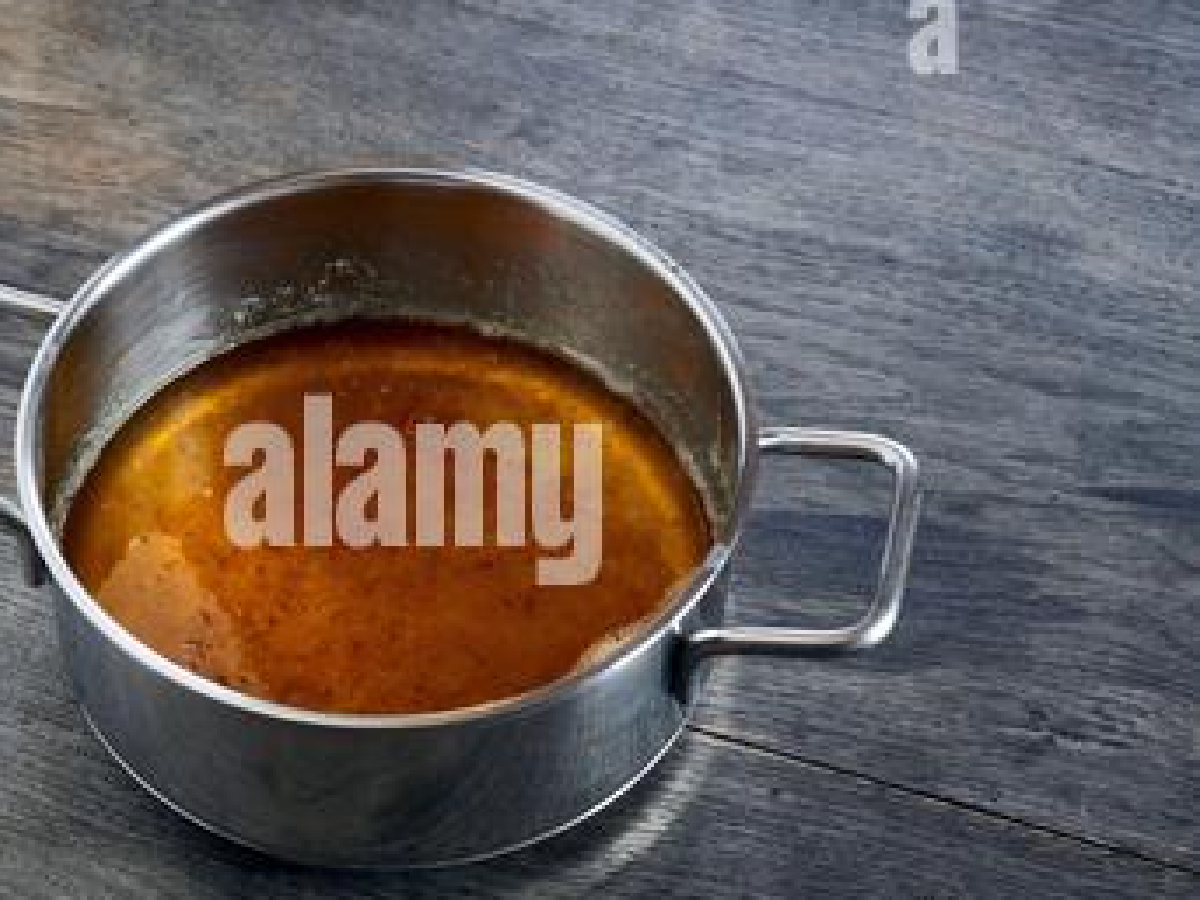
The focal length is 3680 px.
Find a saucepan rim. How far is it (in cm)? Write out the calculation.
Location: (337, 180)
Opposite edges: (15, 439), (757, 439)
Size in the image = 757 − 15 = 742 px
True size ≈ 20.3 cm
Depth = focal length × true size / size in the image = 3680 × 20.3 / 742 = 100.7 cm
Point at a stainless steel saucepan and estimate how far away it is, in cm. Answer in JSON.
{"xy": [386, 274], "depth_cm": 110.2}
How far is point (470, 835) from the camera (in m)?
0.99
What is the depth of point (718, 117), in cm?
120.7
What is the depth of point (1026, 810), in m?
1.03
